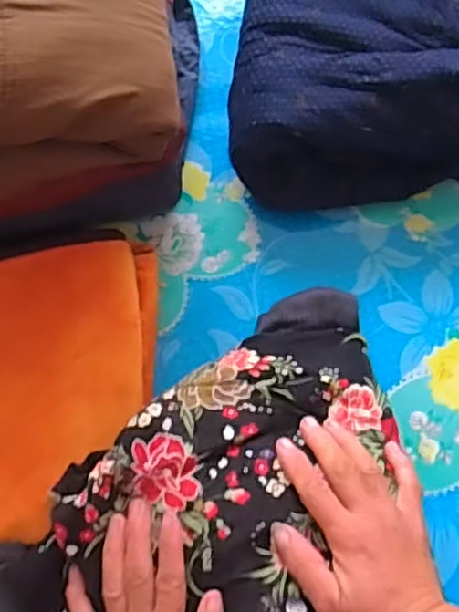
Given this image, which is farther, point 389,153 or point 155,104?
point 389,153

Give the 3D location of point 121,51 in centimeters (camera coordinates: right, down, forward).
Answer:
(-7.5, -17.7, 44.0)

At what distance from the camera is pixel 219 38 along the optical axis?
0.70 metres

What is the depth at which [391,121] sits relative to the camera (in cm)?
58.1

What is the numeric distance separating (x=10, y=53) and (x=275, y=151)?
0.853ft

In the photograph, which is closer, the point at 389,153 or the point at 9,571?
the point at 9,571

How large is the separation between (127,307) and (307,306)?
15.7 centimetres

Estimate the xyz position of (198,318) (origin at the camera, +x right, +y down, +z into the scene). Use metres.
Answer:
(-0.031, 0.011, 0.623)

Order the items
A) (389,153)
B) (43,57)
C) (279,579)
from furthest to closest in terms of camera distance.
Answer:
(389,153), (279,579), (43,57)

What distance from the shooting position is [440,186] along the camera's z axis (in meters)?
0.66

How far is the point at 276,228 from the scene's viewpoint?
644mm

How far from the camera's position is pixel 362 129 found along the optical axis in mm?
584

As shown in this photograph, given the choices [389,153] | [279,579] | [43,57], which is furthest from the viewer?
[389,153]

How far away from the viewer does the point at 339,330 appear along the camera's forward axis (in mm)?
554

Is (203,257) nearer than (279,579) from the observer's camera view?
No

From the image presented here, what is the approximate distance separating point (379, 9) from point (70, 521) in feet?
1.70

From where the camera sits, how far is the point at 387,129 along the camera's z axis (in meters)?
0.58

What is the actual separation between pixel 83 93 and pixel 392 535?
0.36m

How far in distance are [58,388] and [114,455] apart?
3.89 inches

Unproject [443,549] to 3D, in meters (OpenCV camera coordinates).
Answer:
(0.181, 0.206, 0.580)

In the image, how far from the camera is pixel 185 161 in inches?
25.92

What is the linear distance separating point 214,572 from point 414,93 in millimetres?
418

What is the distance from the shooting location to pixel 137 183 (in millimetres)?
572
